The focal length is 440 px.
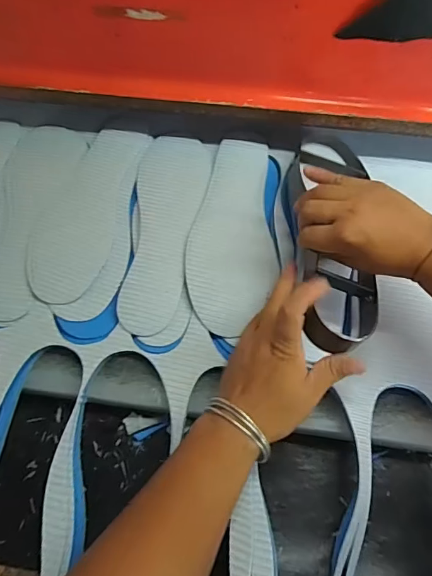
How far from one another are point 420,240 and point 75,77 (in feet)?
1.381

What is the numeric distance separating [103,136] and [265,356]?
14.56 inches

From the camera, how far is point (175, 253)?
483mm

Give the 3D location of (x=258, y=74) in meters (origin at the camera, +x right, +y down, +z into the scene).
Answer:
(0.047, -0.234, 0.454)

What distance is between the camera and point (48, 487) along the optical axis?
39.3 centimetres

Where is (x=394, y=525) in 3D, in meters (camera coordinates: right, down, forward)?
(0.161, 0.211, 0.415)

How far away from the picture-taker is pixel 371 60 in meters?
0.426

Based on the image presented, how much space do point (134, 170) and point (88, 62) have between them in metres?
0.132

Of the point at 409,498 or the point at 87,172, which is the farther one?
the point at 87,172

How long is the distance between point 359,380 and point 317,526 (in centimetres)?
13.4

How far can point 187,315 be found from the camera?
462 mm

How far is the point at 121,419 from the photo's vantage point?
0.473 meters

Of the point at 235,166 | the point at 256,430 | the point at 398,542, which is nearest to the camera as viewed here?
the point at 256,430

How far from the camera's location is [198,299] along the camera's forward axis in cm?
46.6

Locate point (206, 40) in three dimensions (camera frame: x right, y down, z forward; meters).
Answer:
(-0.010, -0.258, 0.433)

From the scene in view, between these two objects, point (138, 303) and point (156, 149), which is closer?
point (138, 303)

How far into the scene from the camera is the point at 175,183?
52.0 centimetres

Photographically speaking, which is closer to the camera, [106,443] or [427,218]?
[427,218]

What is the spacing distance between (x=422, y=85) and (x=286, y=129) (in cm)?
15.3

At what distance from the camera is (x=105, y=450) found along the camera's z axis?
0.461m

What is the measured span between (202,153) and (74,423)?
0.330m

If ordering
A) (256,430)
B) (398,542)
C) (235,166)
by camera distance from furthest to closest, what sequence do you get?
(235,166) → (398,542) → (256,430)

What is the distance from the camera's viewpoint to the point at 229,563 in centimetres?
35.6
